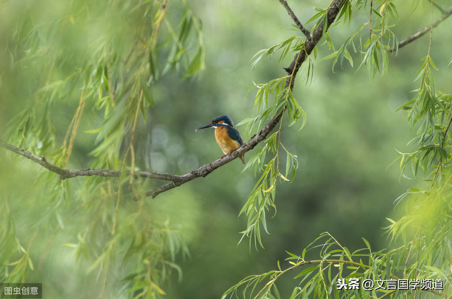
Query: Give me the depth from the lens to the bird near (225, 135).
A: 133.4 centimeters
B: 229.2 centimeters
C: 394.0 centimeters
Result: A: 133.4 centimeters
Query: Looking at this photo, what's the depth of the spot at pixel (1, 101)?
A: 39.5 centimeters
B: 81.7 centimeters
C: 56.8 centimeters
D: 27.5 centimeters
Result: B: 81.7 centimeters
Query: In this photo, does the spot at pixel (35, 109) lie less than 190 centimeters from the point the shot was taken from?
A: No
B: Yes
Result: B: Yes
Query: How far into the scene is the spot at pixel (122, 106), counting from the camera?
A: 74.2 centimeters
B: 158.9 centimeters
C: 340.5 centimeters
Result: A: 74.2 centimeters
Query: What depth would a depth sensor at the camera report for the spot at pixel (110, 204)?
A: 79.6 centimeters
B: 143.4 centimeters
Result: A: 79.6 centimeters
